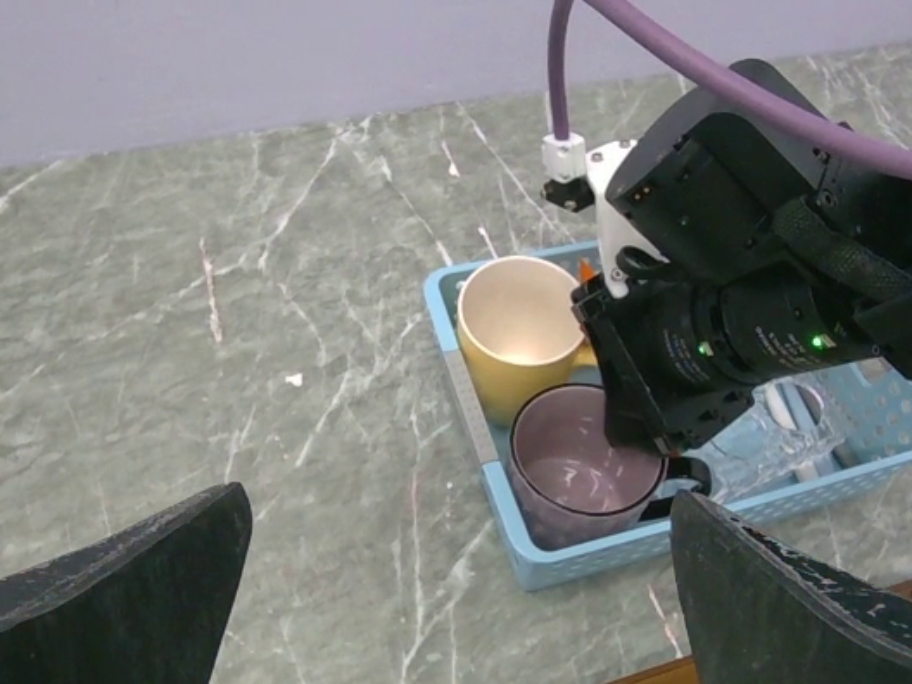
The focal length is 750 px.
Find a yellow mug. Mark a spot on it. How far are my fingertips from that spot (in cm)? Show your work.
Where the fingertips would meet: at (456, 507), depth ≈ 14.9 cm
Yellow mug: at (522, 337), depth ≈ 46.7 cm
Forward = object depth − fingertip depth = 46.7 − 14.9 = 31.8 cm
Right of the fingertips ≈ 2.8 cm
Down from the fingertips ≈ -6.8 cm
Straight-line distance = √(forward² + right² + down²) = √(31.8² + 2.8² + (-6.8)²) = 32.6 cm
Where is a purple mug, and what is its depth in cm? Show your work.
Location: (582, 482)
Opposite edges: (579, 384), (625, 527)
Size in the image = √((625 − 579)² + (527 − 384)²) = 150 px
Real size ≈ 9.1 cm
Depth = focal length × real size / size in the image = 750 × 9.1 / 150 = 45.5 cm
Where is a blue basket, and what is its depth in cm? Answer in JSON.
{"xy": [902, 430], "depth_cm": 49.3}
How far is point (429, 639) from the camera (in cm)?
44.8
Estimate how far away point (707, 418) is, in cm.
37.6
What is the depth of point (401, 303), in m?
0.576
